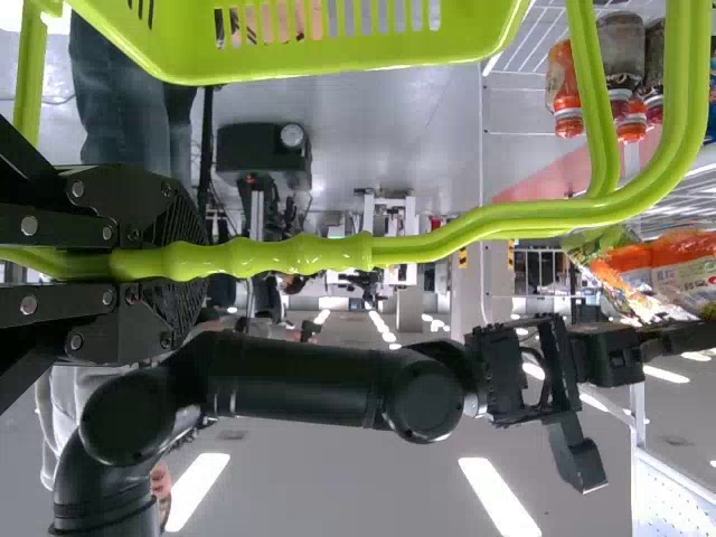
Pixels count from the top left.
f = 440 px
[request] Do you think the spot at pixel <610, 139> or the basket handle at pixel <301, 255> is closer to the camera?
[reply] Going with the basket handle at pixel <301, 255>.
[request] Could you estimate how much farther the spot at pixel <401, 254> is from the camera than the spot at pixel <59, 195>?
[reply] I'd say 5.1 cm.
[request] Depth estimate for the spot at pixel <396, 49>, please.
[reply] Roughly 34.1 cm.
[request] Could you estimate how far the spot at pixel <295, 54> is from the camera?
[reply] Somewhere near 34.4 cm.
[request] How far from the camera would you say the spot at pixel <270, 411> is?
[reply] Estimated at 38.7 cm.
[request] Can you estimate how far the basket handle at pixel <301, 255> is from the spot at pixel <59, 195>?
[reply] I'd say 7.9 cm.
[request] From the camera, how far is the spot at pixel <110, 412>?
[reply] I'd say 34.7 cm.
